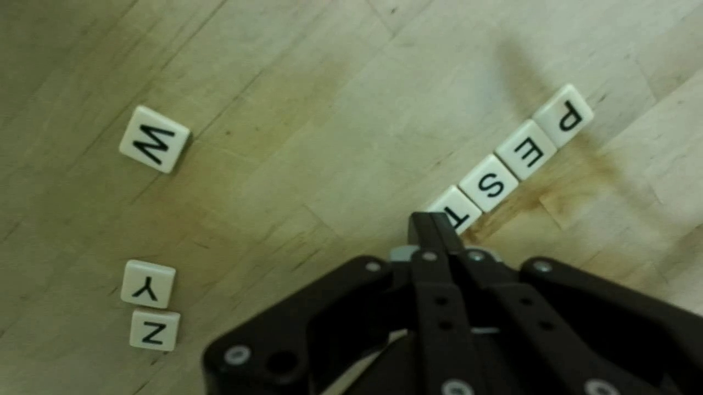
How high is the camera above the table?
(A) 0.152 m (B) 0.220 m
A

